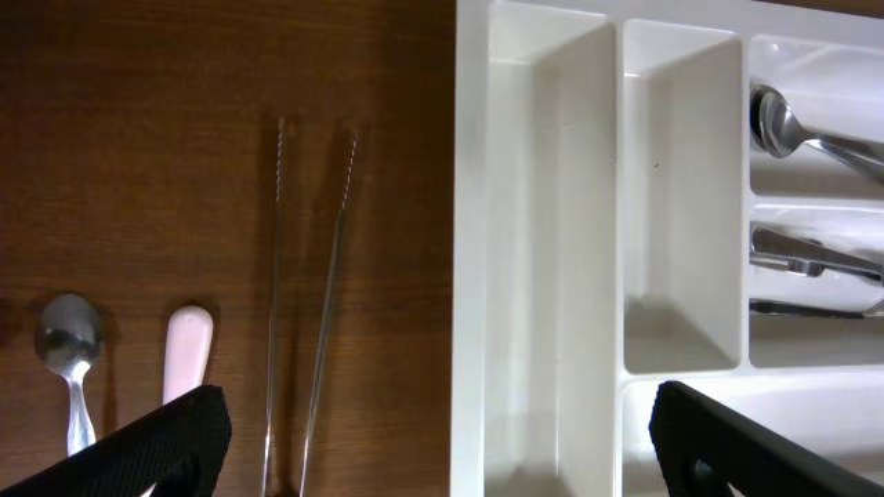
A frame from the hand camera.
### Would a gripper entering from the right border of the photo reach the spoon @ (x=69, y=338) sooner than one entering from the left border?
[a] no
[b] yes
a

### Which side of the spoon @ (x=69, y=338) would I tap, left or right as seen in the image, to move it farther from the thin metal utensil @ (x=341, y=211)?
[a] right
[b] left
a

